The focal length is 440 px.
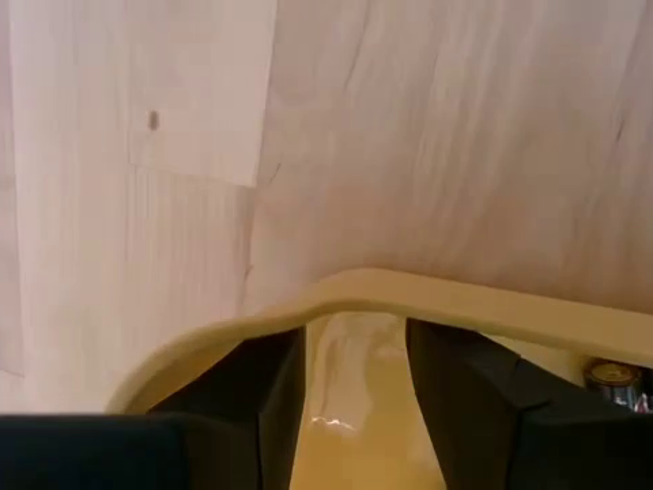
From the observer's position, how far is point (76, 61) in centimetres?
14.6

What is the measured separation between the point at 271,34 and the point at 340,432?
0.126 metres

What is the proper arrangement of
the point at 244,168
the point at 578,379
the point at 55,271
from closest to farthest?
1. the point at 578,379
2. the point at 244,168
3. the point at 55,271

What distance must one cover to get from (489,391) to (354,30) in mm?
103

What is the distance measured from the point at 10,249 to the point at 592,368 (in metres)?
0.204

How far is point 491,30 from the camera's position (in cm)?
11.7

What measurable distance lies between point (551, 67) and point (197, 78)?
0.102 meters

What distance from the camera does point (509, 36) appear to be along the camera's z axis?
0.383ft

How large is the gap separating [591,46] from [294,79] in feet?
0.261

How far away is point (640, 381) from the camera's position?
0.372 feet

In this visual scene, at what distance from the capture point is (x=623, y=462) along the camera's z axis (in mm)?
41

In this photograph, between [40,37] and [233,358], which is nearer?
[233,358]

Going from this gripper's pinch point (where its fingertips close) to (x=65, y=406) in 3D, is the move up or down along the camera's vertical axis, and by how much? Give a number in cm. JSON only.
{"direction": "down", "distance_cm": 4.8}

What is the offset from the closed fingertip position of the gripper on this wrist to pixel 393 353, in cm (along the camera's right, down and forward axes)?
(1.1, 1.2, 2.4)

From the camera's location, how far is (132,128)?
0.482 ft

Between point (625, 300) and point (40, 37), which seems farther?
point (40, 37)

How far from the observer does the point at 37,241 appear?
0.545ft

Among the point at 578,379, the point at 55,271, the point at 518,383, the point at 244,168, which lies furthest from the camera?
the point at 55,271

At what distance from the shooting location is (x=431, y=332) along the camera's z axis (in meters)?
0.089

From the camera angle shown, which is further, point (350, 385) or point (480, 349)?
point (350, 385)

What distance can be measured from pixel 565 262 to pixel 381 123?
0.066 m

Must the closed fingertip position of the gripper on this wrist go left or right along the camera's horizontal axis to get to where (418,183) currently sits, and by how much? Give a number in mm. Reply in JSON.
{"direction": "right", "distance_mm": 18}

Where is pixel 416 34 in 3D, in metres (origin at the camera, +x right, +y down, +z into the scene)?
(0.025, -0.058, 0.122)

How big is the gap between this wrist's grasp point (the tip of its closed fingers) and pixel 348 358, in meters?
0.030

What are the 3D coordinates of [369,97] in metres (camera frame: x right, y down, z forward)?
(0.012, -0.043, 0.128)

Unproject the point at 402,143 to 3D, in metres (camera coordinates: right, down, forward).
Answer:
(0.022, -0.029, 0.129)

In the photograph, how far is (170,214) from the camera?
15.1 cm
